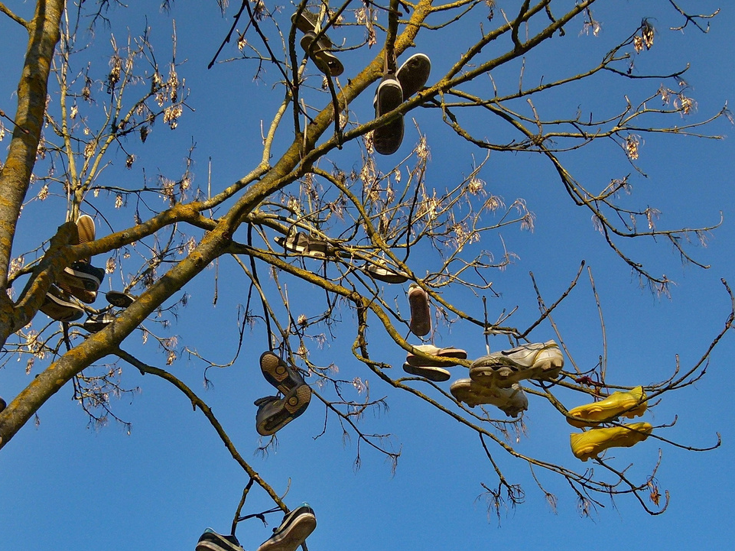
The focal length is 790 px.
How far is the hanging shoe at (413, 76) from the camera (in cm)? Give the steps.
Edge pixels: (399, 83), (430, 62)
True span across the view ≈ 17.0 cm
Span in pixels = √((430 - 399)² + (83 - 62)²) = 37 px
Distance = focal length · true span / span in pixels = 790 · 17.0 / 37 = 363.0 cm
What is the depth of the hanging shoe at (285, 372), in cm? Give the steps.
Edge pixels: (260, 356), (298, 387)
True span across the view ≈ 22.7 cm
Span in pixels = √((298 - 260)² + (387 - 356)²) = 49 px
Distance = focal length · true span / span in pixels = 790 · 22.7 / 49 = 366.0 cm
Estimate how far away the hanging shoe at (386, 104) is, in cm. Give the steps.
Edge pixels: (390, 76), (387, 155)
True span across the view ≈ 35.4 cm
Span in pixels = √((390 - 387)² + (155 - 76)²) = 79 px
Distance = focal length · true span / span in pixels = 790 · 35.4 / 79 = 354.0 cm
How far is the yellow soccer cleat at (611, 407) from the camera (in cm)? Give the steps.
Edge pixels: (567, 420), (647, 399)
True span across the view ≈ 28.6 cm
Span in pixels = √((647 - 567)² + (420 - 399)²) = 83 px
Distance = focal length · true span / span in pixels = 790 · 28.6 / 83 = 272.2 cm
